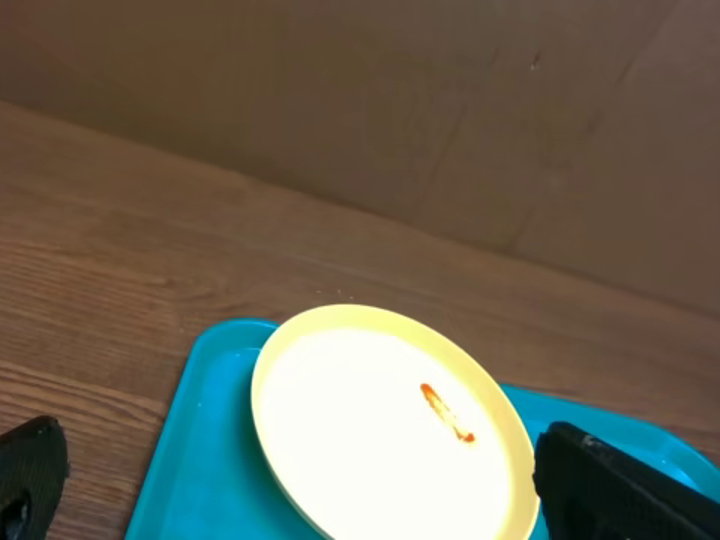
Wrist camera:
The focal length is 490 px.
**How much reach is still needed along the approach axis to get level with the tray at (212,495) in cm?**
10.5 cm

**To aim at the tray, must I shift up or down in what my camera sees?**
down

